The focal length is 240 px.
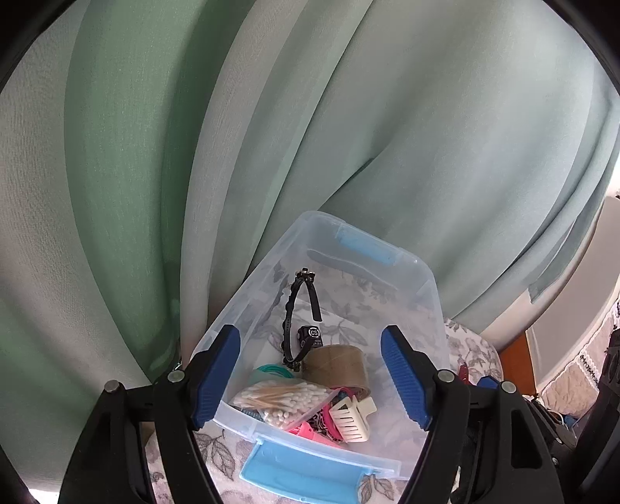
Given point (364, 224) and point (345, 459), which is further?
point (364, 224)

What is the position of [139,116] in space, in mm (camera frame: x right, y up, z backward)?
(-150, 133, -138)

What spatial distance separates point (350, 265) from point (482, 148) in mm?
297

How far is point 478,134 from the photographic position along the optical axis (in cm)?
25.4

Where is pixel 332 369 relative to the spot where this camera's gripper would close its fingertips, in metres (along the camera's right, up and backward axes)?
(0.027, -0.082, -0.122)

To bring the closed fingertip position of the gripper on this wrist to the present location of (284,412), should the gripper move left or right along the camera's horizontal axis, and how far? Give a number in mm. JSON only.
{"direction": "left", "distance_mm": 22}

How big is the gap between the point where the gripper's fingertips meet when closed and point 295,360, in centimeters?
17.2

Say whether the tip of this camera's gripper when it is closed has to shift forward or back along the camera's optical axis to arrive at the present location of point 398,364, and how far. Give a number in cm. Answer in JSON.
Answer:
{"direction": "back", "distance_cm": 4.1}

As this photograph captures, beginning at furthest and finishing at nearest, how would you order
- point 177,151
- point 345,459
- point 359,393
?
point 359,393 → point 177,151 → point 345,459

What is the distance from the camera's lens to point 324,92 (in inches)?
10.44

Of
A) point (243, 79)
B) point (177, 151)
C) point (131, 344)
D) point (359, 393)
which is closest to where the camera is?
point (243, 79)

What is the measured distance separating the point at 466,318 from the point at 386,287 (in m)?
0.303

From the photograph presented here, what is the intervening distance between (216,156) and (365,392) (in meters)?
0.297

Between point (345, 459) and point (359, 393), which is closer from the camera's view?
point (345, 459)

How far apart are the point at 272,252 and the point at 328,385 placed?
157 mm

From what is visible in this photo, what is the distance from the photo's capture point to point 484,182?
0.986 feet

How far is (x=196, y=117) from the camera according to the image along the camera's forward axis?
0.195 m

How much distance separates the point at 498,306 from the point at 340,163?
1.635 feet

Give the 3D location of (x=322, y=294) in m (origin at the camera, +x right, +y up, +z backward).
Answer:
(0.026, -0.052, -0.447)

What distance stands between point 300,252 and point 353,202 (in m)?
0.140

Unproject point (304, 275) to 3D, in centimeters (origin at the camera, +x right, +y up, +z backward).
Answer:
(-0.6, -1.1, -29.2)

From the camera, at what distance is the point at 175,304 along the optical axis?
17.20 inches

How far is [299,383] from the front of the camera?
0.754 feet

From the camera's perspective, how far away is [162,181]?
0.219 meters

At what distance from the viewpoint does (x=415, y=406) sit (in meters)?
0.070

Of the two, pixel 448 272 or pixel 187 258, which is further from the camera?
pixel 448 272

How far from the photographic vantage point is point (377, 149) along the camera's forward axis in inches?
13.48
